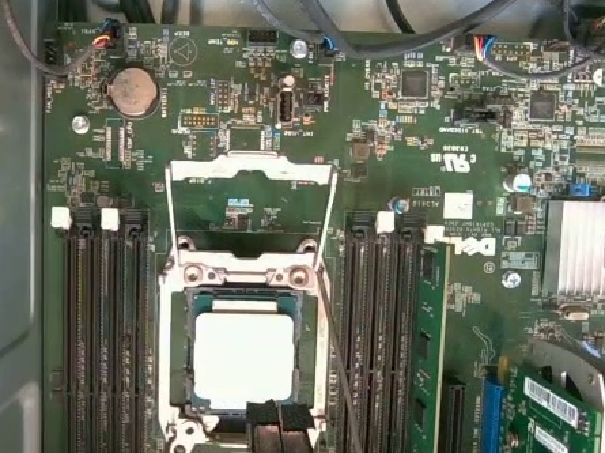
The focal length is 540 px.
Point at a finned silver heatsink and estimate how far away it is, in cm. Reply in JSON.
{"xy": [600, 250], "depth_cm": 23.5}
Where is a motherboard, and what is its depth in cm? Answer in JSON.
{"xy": [428, 240], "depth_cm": 22.6}
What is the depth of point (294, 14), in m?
0.251
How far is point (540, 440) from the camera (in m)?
0.208
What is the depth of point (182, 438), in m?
0.245
